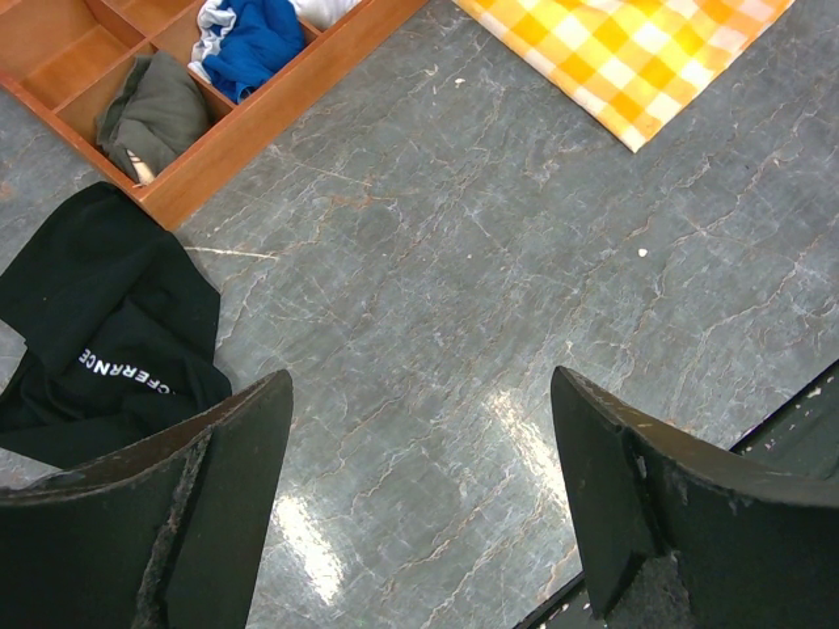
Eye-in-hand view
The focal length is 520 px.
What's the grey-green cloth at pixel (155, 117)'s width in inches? Around 3.0 inches.
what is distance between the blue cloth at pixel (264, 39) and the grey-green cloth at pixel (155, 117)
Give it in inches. Around 3.6 inches.
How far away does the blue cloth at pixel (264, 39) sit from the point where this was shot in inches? Around 14.1 inches.
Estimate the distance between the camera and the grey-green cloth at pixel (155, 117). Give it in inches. Around 13.3 inches.
